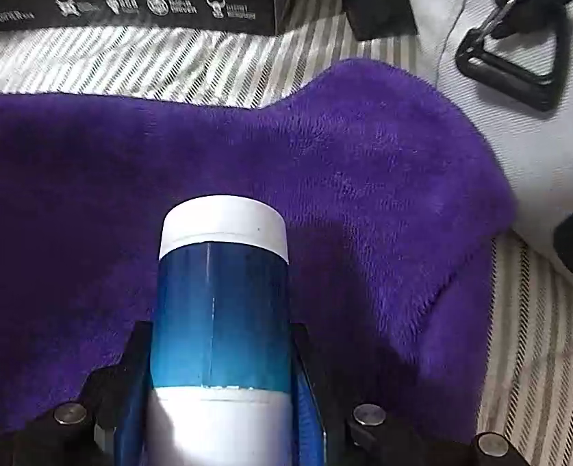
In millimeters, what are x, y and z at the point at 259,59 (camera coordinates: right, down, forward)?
(-12, -89, 204)

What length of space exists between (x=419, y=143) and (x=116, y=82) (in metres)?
0.158

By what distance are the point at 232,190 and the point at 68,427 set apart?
0.324 ft

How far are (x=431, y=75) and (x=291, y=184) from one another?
63 millimetres

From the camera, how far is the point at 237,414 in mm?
81

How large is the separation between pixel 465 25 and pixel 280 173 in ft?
0.257

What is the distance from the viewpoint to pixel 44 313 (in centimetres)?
13.8

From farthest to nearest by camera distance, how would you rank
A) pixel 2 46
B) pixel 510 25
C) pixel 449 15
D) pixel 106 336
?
pixel 2 46 > pixel 106 336 > pixel 449 15 > pixel 510 25

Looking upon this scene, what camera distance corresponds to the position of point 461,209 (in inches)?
4.65

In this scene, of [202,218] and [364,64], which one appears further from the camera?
[364,64]

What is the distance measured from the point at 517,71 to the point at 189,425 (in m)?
0.120

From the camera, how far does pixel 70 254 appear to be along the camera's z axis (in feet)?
0.485

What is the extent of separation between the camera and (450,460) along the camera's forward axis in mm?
71

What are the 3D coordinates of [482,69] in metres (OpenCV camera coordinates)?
(0.056, -0.044, 0.102)

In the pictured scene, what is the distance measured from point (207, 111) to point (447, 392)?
11.6 cm

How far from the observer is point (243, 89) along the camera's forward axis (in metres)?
0.193

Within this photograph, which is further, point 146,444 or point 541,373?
point 541,373

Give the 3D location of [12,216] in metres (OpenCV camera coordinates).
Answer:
(-0.117, -0.007, 0.154)

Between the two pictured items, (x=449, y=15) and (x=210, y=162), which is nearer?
(x=449, y=15)

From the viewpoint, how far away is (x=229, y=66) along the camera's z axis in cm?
20.2

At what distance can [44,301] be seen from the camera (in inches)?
5.49

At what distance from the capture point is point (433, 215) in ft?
0.411

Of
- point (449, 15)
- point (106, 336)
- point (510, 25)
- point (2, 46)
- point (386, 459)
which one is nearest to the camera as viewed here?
point (386, 459)
